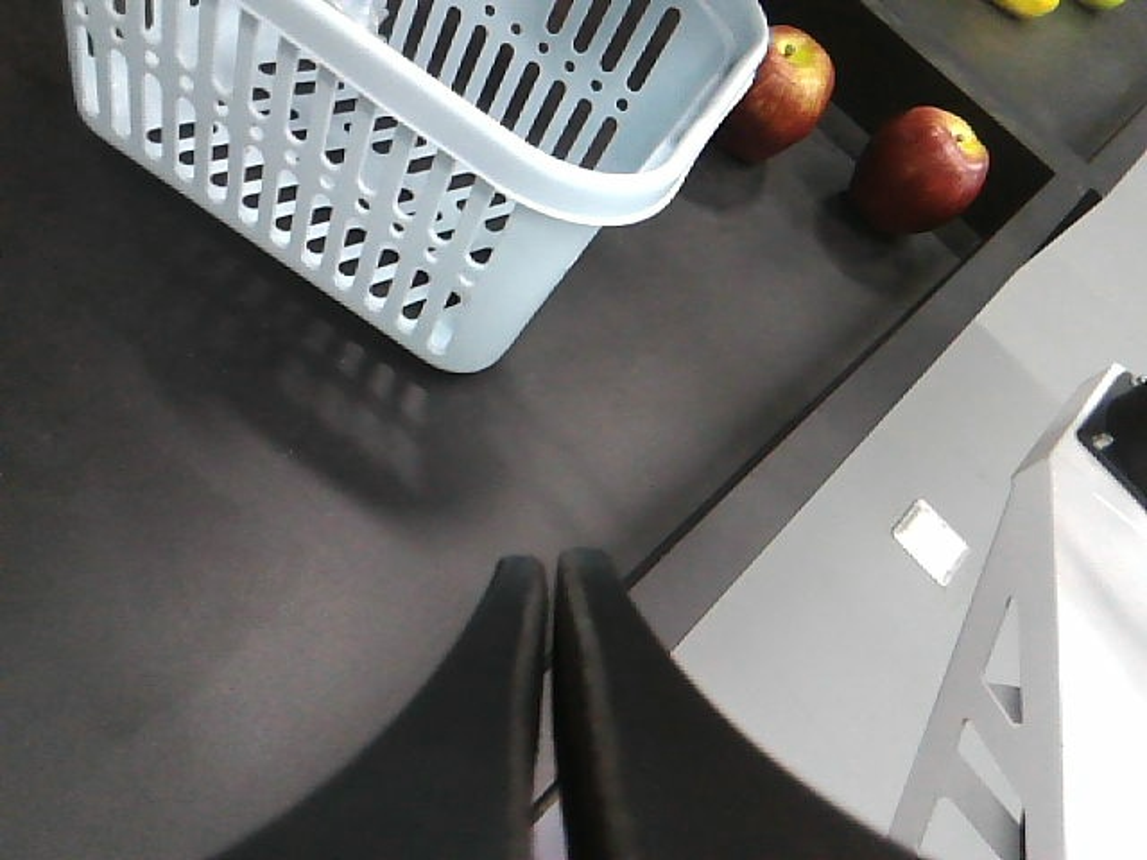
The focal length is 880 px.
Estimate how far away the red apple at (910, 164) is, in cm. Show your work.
Physical span ≈ 7.5 cm
Edge pixels: (877, 131), (959, 214)
Span in the image = √((959 - 877)² + (214 - 131)²) = 117 px
Depth = focal length · physical span / span in the image = 880 · 7.5 / 117 = 56.4 cm
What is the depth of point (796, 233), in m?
0.577
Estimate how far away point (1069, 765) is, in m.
0.386
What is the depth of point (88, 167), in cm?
39.2
